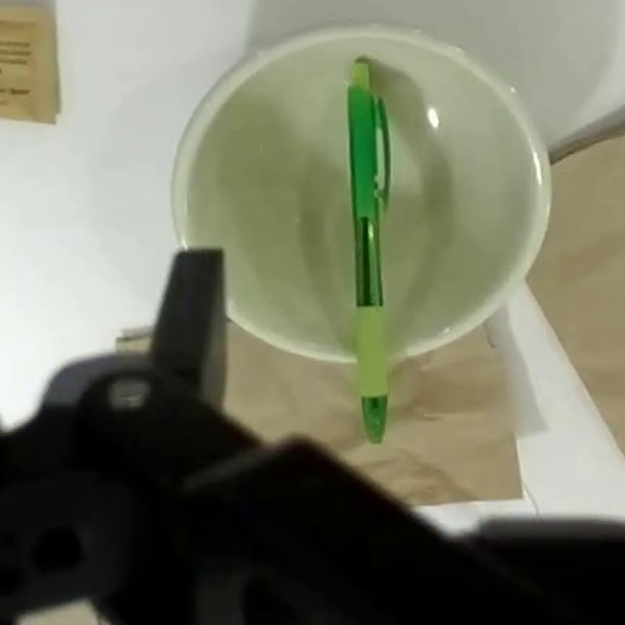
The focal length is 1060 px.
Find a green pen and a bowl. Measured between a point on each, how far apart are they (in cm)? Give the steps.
Green pen: at (367, 123), depth ≈ 39.4 cm
Bowl: at (259, 169), depth ≈ 41.3 cm
Offset in the image plane ≈ 4.5 cm
Depth offset = 41.3 - 39.4 = 1.9 cm
Total distance = sqrt(offset in the image plane^2 + depth offset^2) = sqrt(4.5^2 + 1.9^2) = 4.9 cm
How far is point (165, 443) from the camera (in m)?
0.105
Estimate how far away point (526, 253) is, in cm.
37.9
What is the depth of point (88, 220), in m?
0.435
